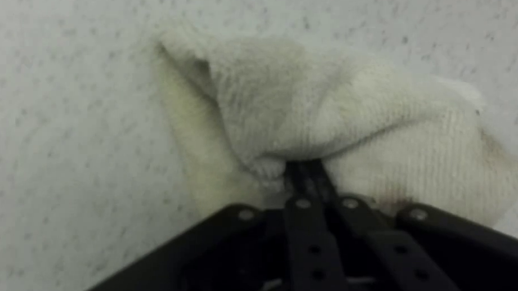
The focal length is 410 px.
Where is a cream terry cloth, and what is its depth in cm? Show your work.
Pixel: (273, 101)
Opposite edges: (169, 118), (487, 128)
Apparent span = sqrt((487 - 169)**2 + (128 - 118)**2) = 318 px
Actual span ~ 11.8 cm
Depth = focal length * actual span / apparent span = 410 * 11.8 / 318 = 15.2 cm
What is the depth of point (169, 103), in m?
0.154
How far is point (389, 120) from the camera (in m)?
0.145
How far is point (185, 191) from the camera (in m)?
0.165
